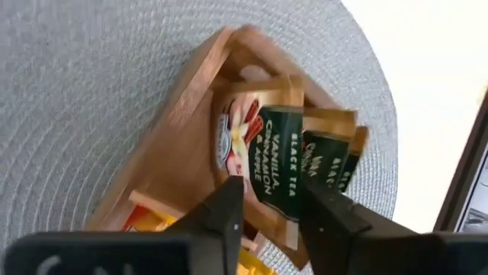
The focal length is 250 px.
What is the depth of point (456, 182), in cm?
31.0
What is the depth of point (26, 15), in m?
0.12
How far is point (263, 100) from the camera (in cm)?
10.2
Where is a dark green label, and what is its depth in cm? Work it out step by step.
Location: (263, 145)
Edge pixels: (273, 208), (277, 104)
Apparent size = √((277 - 273)² + (208 - 104)²) = 104 px
Actual size ≈ 4.1 cm
Depth = focal length × actual size / apparent size = 250 × 4.1 / 104 = 9.9 cm
